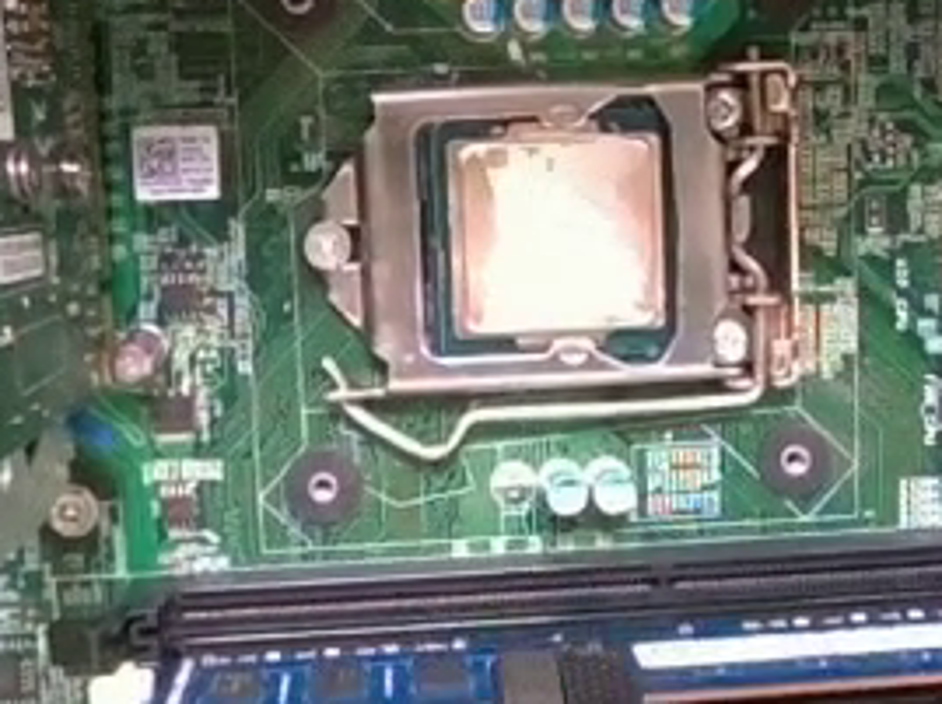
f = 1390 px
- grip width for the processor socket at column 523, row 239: 46 millimeters
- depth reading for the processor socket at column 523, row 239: 209 millimeters
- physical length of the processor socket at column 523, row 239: 76 millimeters
